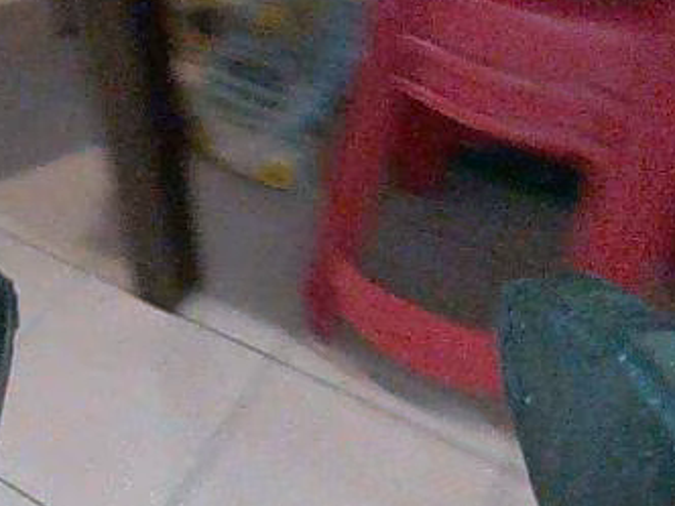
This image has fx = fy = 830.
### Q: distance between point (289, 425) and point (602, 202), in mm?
approx 396 millimetres

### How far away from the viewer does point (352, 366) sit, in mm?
It's roughly 938 millimetres from the lens.

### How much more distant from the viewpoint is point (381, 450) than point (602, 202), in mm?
It's 185 millimetres farther away.

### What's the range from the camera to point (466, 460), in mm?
I'd say 874 millimetres.

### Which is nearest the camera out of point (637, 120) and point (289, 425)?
Pretty sure it's point (637, 120).

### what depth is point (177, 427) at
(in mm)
I'd say 872 millimetres.

